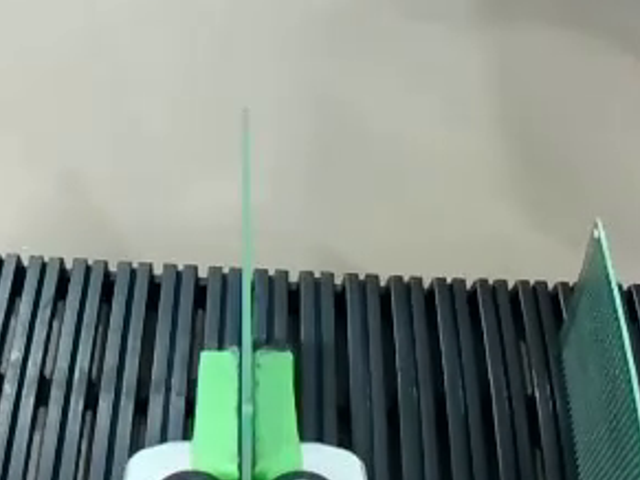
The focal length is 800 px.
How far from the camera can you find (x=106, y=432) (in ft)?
0.762

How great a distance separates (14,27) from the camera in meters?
0.357

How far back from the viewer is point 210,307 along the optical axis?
262 millimetres

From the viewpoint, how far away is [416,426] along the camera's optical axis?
0.250 meters

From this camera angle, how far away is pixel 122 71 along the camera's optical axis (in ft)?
1.136

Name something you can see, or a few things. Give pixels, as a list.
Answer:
- thin green PCB [245,258]

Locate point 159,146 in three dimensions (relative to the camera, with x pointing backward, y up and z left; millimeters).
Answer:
(-325, 39, 67)

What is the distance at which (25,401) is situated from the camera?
0.234 meters

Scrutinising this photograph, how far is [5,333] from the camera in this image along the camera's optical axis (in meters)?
0.248

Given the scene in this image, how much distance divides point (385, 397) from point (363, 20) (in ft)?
0.675

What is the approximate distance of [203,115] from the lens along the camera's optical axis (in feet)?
1.107

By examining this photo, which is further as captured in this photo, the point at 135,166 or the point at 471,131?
the point at 471,131

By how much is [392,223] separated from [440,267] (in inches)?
1.05

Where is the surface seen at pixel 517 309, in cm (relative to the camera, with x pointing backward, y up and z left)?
(-28.0, -2.5, -7.2)

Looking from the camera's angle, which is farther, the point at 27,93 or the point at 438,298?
the point at 27,93

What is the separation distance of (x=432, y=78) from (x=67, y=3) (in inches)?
7.30

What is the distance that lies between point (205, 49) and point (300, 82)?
48 mm
